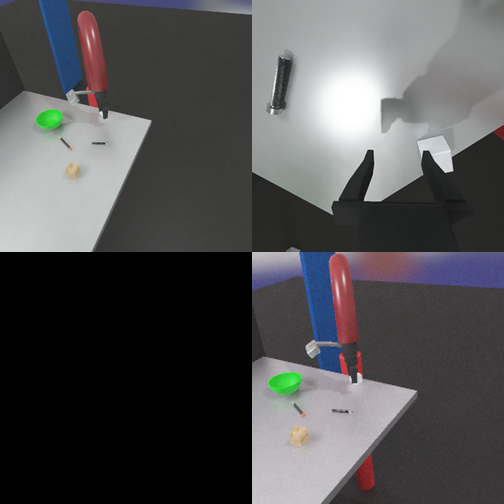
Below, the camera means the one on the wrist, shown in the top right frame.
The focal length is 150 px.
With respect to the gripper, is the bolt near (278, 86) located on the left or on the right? Left.
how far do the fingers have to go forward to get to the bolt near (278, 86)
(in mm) 32mm.
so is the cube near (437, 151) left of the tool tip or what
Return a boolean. False
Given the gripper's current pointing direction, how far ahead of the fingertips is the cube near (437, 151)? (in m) 0.01m.
